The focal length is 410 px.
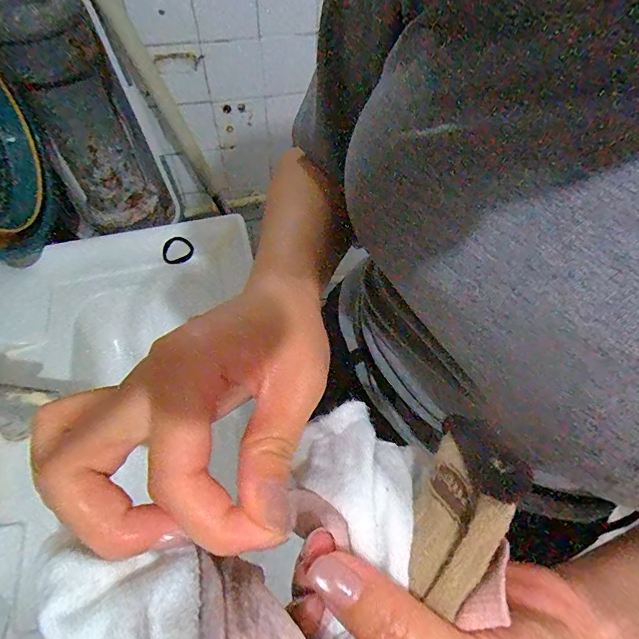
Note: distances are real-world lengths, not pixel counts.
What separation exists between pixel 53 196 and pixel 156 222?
0.204 meters

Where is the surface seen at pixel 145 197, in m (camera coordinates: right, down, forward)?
(-0.336, -0.237, 0.795)

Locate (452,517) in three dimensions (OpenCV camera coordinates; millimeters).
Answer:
(47, 69, 144)

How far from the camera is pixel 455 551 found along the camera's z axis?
136mm

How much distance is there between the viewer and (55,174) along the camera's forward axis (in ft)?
2.164

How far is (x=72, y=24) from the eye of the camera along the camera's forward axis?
0.555 metres

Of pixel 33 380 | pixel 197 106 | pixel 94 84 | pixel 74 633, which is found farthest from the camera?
pixel 197 106

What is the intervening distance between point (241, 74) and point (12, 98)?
1.358ft

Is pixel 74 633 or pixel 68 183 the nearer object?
pixel 74 633

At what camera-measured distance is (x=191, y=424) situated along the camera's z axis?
0.128 m

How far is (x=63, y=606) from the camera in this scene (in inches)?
4.32

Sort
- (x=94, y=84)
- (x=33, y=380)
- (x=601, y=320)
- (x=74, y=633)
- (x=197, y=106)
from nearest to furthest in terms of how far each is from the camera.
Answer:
1. (x=74, y=633)
2. (x=601, y=320)
3. (x=33, y=380)
4. (x=94, y=84)
5. (x=197, y=106)

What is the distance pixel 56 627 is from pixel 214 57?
892 mm

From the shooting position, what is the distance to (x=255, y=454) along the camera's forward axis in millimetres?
137

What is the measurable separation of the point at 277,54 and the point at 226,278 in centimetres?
46.7

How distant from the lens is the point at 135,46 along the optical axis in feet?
2.271

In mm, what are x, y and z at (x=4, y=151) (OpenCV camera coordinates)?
(-481, -256, 628)

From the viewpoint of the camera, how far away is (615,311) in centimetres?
14.1

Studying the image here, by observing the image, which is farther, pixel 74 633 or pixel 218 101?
pixel 218 101

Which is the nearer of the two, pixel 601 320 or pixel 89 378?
pixel 601 320

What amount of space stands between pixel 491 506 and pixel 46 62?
701 millimetres

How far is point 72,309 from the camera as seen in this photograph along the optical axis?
0.635 metres

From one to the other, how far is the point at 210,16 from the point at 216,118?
0.181 meters
